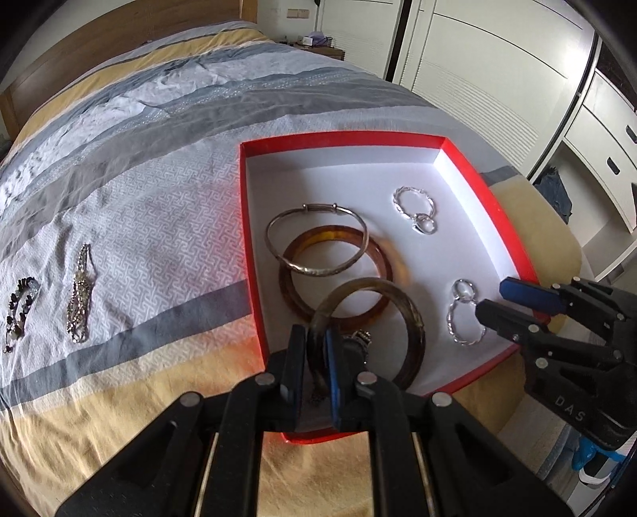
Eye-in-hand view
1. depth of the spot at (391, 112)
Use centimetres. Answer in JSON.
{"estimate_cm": 31.0}
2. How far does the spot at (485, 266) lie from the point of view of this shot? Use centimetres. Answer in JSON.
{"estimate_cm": 18.0}
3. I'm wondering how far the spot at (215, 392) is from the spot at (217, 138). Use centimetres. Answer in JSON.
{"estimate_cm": 24.8}
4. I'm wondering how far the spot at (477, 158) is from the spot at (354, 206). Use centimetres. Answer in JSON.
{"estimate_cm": 25.4}
